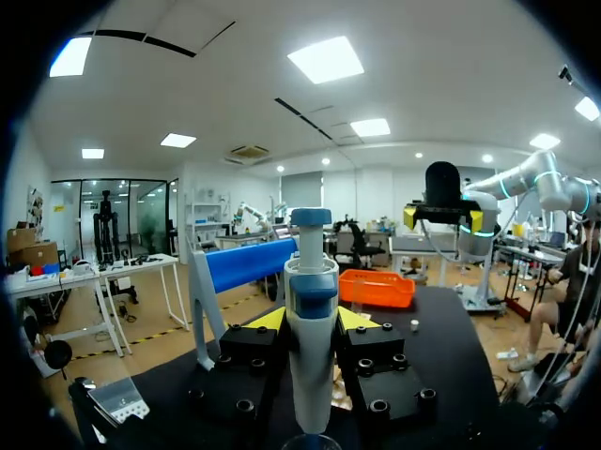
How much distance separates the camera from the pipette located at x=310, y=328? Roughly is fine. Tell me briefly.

0.1 m or so.

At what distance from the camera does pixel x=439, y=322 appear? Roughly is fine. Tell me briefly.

Its depth is about 0.5 m.

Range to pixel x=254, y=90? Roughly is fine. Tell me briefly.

1.9 m, roughly.

